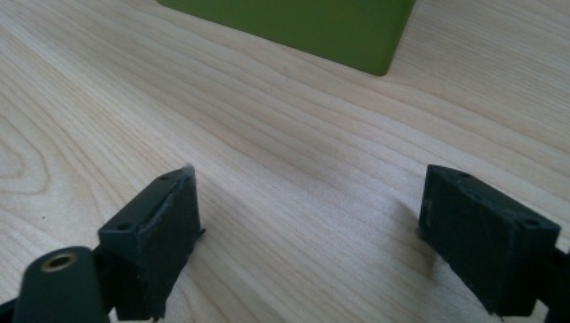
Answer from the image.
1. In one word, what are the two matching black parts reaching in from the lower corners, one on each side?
Jaws
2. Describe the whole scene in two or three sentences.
Two black gripper jaws reach in from the lower left and lower right, held apart with nothing between them. Below them is a pale surface with a visible wood grain. Part of a green object with a rounded corner shows at the top edge of the view.
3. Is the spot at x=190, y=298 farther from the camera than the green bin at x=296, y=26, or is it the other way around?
The green bin at x=296, y=26
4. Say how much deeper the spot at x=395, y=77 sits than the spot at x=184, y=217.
About 6.0 centimetres
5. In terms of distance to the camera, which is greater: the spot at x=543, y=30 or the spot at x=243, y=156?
The spot at x=543, y=30
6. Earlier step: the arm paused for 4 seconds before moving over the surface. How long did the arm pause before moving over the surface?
4 seconds
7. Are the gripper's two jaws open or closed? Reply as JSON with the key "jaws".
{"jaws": "open"}
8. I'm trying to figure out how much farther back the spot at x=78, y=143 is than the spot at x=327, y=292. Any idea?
About 2.7 centimetres
